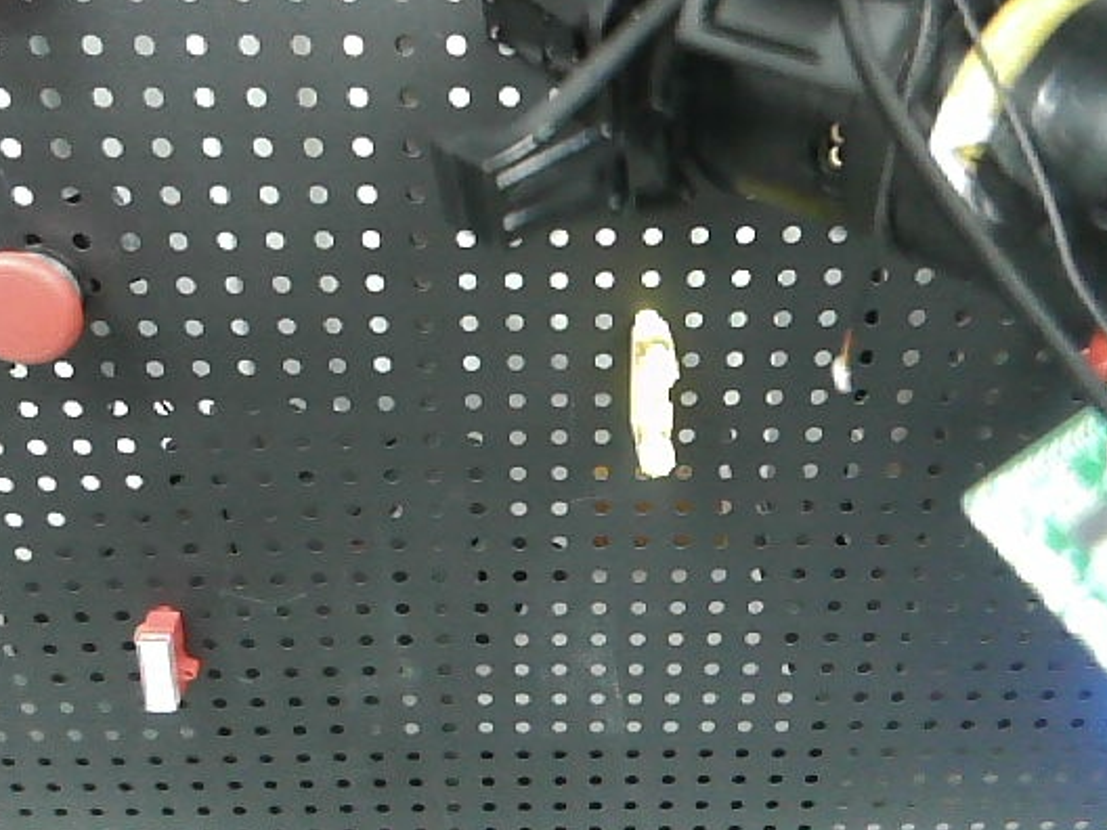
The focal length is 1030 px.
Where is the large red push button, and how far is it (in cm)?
(24, 309), 32.9 cm
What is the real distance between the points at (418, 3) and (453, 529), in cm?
19.4
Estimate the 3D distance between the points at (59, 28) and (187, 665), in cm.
24.9
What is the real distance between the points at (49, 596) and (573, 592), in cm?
20.8
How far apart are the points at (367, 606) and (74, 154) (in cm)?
20.0
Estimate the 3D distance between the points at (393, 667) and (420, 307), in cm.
16.3
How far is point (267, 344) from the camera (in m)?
0.361
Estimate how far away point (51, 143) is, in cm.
33.0
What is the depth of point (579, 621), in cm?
41.9
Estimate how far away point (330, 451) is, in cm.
38.3
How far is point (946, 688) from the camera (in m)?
0.438
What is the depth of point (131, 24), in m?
0.316
